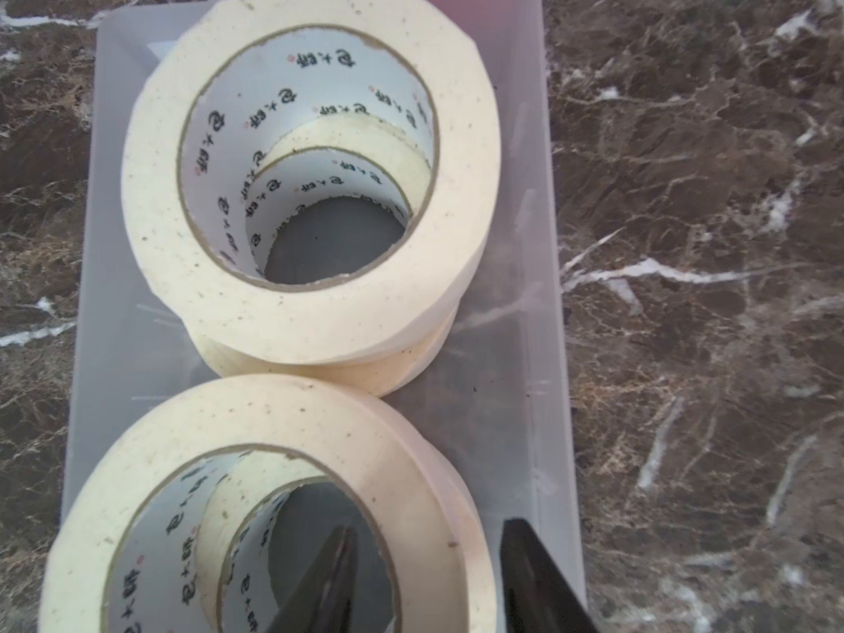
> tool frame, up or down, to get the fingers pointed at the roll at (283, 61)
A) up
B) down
A)
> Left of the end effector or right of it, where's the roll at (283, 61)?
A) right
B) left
B)
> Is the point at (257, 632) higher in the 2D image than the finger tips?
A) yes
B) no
B)
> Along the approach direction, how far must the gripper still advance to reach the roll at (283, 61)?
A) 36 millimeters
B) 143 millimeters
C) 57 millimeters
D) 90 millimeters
D)
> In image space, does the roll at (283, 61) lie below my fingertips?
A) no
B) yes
A)
